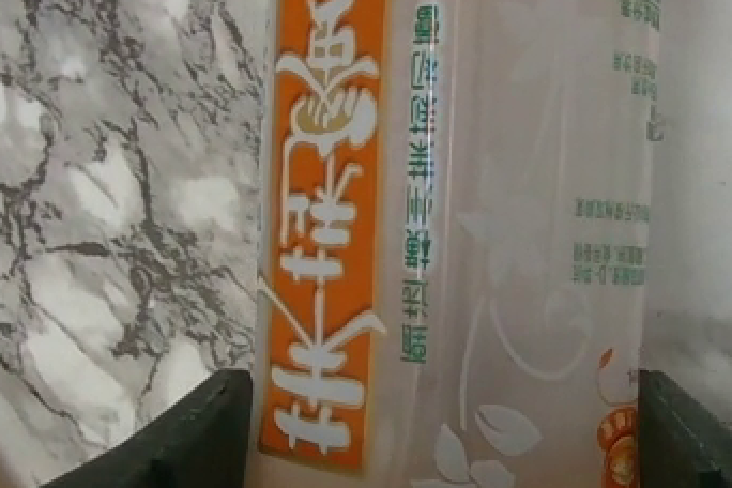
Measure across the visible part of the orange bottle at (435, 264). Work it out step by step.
Real span ≈ 5.1 cm
Edges: (263, 256), (646, 274)
Span in the image = sqrt((646 - 263)^2 + (274 - 256)^2) = 383 px
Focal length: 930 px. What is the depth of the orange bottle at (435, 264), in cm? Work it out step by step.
Depth = focal length * real span / span in the image = 930 * 5.1 / 383 = 12.4 cm
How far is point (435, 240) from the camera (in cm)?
11.2
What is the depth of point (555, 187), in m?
0.116
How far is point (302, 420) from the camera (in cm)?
11.8
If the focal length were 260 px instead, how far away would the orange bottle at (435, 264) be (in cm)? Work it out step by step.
Depth = focal length * real span / span in the image = 260 * 5.1 / 383 = 3.5 cm
